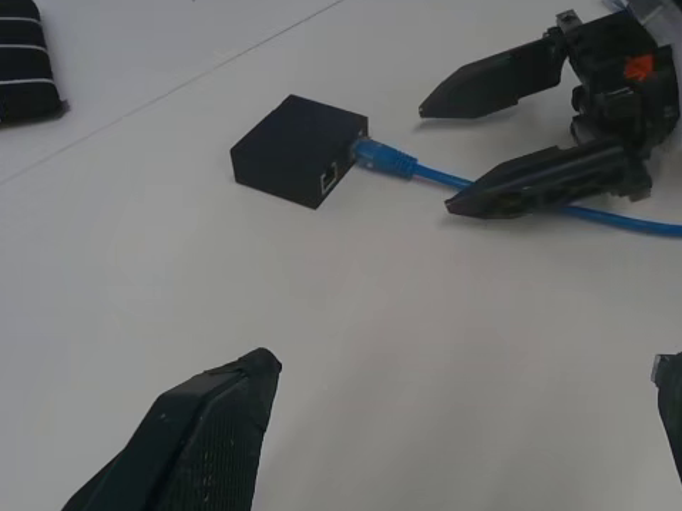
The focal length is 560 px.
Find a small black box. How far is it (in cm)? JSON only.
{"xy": [294, 157], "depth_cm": 25.0}
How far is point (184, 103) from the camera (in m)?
0.29
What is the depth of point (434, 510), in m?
0.17
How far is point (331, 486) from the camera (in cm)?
16.6
